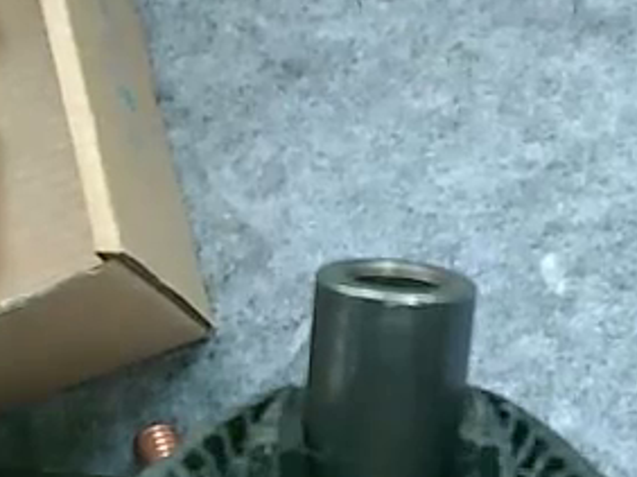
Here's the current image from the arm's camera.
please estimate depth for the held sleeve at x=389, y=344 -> 106 mm
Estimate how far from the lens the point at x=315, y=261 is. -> 222 mm
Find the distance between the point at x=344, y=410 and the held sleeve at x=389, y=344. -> 9 mm
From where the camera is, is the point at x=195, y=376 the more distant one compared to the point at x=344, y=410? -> yes
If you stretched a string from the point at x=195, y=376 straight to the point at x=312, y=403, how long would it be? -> 110 mm
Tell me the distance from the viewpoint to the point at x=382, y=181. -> 225 mm
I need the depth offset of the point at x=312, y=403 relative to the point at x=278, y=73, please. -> -126 mm
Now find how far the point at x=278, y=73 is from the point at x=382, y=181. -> 38 mm
